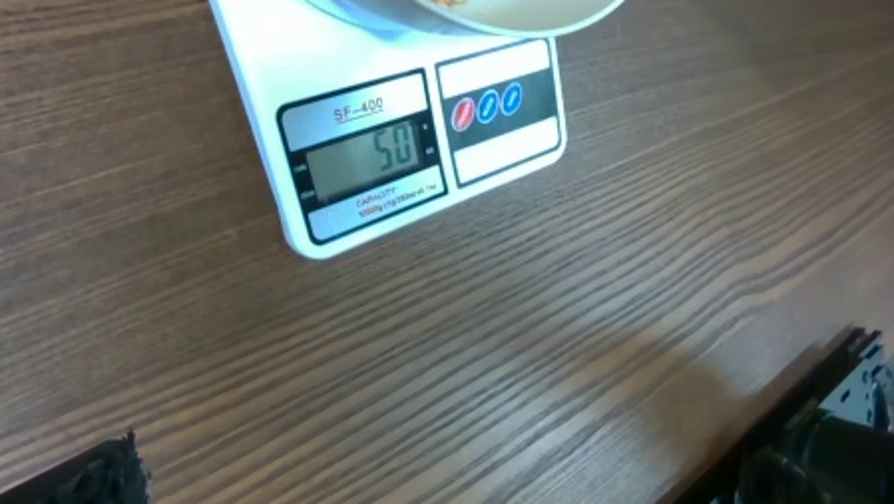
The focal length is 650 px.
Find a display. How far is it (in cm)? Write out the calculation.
Location: (367, 158)
Edge pixels: (358, 136), (373, 184)
Size in the image = sqrt((373 - 358)**2 + (184 - 136)**2) = 50 px
Actual size ~ 2.0 cm
Depth = focal length * actual size / size in the image = 650 * 2.0 / 50 = 26.0 cm
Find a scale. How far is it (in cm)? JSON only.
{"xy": [407, 118], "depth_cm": 26.6}
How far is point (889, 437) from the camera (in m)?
0.433
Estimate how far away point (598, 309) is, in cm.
37.1
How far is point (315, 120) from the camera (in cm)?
24.2
